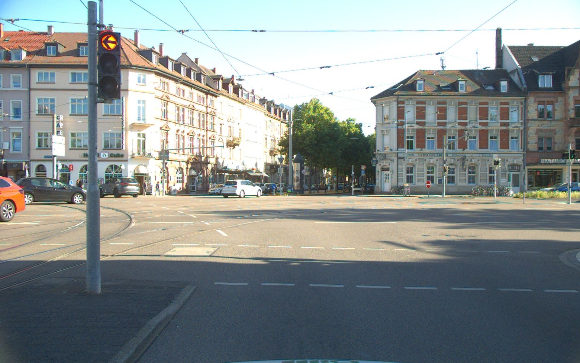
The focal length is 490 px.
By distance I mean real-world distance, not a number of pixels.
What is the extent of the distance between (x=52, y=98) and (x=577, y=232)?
5714cm

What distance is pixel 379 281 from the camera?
290 inches

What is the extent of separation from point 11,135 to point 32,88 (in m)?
5.79

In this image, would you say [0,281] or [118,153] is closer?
[0,281]

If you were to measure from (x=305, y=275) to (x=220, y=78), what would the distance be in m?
72.6

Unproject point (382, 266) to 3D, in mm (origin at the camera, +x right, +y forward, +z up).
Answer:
(1557, 8649, -1479)

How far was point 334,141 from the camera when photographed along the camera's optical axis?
6967 centimetres

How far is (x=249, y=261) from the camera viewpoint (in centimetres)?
878

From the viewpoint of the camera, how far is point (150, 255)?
9251 mm

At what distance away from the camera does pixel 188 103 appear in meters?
67.9

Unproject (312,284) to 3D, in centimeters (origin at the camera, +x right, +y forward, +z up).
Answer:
(26, 711, -147)

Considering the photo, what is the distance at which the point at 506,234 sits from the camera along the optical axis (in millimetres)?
13872

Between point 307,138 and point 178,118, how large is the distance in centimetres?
1748

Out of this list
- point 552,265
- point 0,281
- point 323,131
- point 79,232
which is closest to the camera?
point 0,281

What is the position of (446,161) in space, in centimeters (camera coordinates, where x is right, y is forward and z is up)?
(1795, 5789, 195)

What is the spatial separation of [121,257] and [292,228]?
6.44 m

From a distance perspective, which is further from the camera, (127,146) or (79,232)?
(127,146)

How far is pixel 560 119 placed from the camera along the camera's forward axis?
2292 inches

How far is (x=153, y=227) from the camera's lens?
14.5 m

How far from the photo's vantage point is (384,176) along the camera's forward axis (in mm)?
59492

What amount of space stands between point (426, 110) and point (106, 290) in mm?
55429

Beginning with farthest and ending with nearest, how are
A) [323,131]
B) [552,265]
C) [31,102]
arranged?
[323,131] → [31,102] → [552,265]
